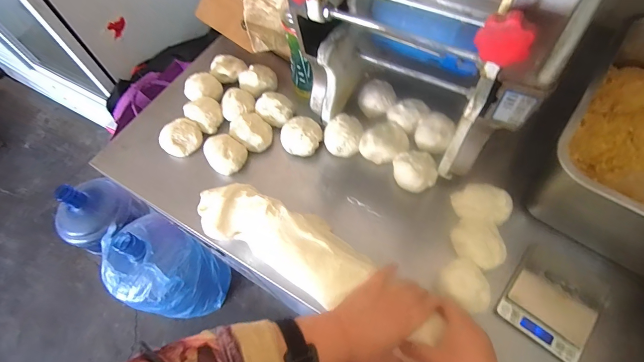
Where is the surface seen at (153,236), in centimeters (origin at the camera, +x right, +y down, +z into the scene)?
(-47.8, 15.7, 95.9)

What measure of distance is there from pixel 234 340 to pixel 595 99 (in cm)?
62.6

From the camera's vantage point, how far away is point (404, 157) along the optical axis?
21.56 inches

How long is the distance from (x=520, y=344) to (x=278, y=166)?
1.481 feet

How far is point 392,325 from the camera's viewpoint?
0.397 m

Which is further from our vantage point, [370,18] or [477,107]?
[370,18]

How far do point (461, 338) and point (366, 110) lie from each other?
15.64 inches

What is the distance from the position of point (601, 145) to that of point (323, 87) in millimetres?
427

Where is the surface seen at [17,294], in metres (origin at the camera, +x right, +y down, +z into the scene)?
(-1.245, 0.463, 1.383)

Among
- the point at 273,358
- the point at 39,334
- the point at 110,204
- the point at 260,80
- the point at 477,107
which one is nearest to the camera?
the point at 273,358

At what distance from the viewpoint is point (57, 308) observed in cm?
134.9

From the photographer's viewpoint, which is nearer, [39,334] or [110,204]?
[110,204]

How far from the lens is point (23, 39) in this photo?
1.471 m

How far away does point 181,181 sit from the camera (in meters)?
0.640

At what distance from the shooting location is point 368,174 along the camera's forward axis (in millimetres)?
626

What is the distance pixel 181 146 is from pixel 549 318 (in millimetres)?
626

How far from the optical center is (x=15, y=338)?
1.352 m

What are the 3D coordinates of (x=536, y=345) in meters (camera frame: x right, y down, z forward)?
(0.280, 0.215, 0.441)

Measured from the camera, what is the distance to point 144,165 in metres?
0.666

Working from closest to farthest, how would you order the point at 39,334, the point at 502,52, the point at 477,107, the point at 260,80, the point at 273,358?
1. the point at 502,52
2. the point at 273,358
3. the point at 477,107
4. the point at 260,80
5. the point at 39,334

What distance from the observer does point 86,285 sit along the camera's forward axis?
1.307 metres

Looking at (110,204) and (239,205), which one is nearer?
(239,205)

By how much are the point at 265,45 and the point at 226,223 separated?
0.330 meters
